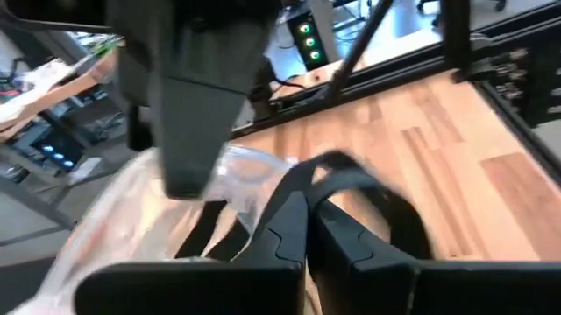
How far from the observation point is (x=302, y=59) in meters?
2.39

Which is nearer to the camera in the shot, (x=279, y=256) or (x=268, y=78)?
(x=279, y=256)

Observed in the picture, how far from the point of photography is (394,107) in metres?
0.49

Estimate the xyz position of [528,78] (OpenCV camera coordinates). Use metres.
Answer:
(0.430, -0.143, 0.492)

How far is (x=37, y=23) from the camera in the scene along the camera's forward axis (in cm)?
11.9

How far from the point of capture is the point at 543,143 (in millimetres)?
336

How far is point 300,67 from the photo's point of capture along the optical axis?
2612 millimetres

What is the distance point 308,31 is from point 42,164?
3189 mm

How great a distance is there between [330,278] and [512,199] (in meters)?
0.34

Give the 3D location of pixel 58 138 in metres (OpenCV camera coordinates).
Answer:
(-2.324, -0.220, 2.912)

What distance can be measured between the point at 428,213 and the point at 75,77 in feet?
4.23

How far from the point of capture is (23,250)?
2385 millimetres

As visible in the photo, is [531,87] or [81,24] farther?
[531,87]

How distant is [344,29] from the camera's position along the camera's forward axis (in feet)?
8.88

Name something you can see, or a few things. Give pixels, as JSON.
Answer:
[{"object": "clear film", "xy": [264, 187]}]

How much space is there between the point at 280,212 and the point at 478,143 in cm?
38.8

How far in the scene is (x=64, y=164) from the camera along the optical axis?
3.03 meters

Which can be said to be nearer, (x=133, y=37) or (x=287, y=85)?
(x=133, y=37)
